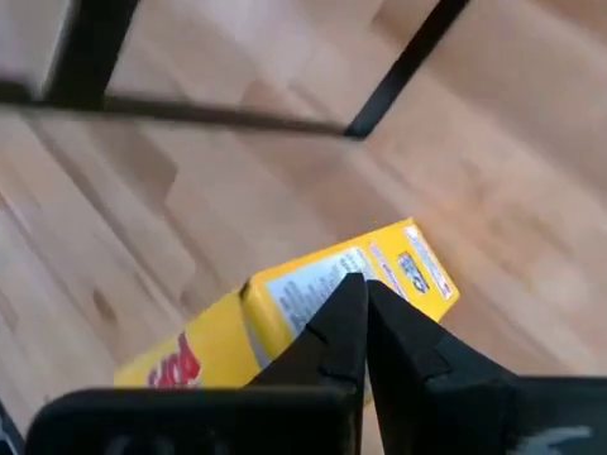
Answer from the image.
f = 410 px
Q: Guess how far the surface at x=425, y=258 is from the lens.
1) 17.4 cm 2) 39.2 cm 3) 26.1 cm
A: 1)
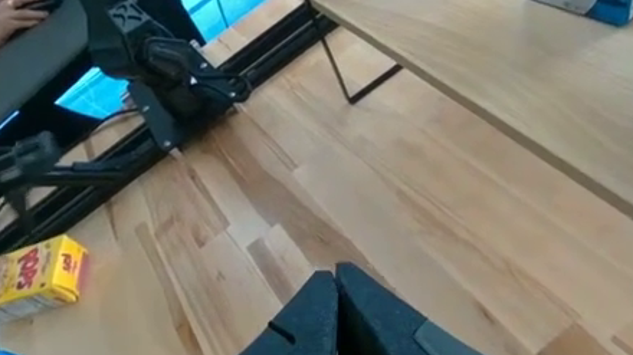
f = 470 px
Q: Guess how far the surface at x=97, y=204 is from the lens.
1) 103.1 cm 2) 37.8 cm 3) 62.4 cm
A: 3)
